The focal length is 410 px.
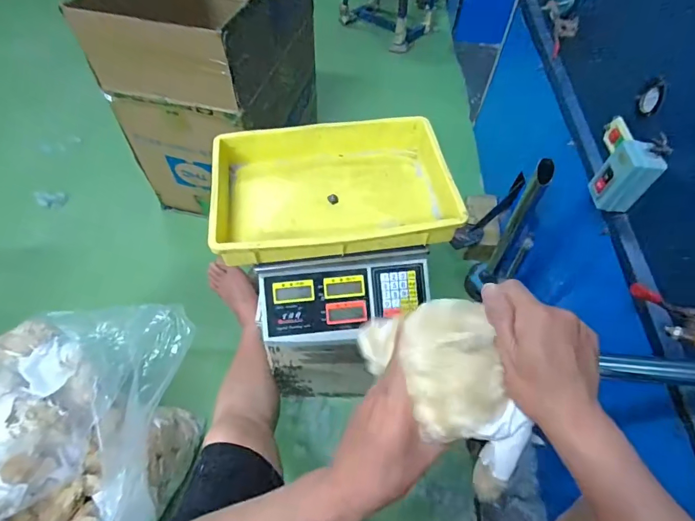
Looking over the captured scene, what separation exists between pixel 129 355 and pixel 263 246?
0.351 metres

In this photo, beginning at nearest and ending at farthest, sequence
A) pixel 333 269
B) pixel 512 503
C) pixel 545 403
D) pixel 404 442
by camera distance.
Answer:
1. pixel 545 403
2. pixel 404 442
3. pixel 333 269
4. pixel 512 503

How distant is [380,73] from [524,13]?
1.162 m

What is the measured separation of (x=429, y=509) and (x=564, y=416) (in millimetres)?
688

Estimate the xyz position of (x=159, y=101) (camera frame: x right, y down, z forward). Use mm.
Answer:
(-433, -367, 939)

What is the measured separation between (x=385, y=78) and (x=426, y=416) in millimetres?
2179

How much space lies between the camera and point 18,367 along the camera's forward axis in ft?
2.356

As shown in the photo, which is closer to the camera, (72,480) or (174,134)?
(72,480)

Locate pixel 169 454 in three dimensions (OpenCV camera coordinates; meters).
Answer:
(-0.362, 0.394, 0.830)

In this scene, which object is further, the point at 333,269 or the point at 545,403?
the point at 333,269

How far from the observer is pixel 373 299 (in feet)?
2.056

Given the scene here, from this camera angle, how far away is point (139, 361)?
2.342 feet

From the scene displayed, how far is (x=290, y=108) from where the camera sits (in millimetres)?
1192

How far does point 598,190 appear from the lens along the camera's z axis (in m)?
0.668

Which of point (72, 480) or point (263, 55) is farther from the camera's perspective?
point (263, 55)

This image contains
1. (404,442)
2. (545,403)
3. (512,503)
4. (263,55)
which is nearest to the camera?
(545,403)

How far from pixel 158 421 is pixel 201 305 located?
656mm

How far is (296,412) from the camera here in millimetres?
960

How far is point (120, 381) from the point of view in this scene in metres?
0.676

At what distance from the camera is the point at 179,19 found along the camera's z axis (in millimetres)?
1182

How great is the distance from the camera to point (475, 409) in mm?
330

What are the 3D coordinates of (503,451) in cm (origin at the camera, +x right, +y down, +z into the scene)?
(13.7, 16.8, 36.0)

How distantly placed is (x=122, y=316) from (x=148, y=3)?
33.52 inches
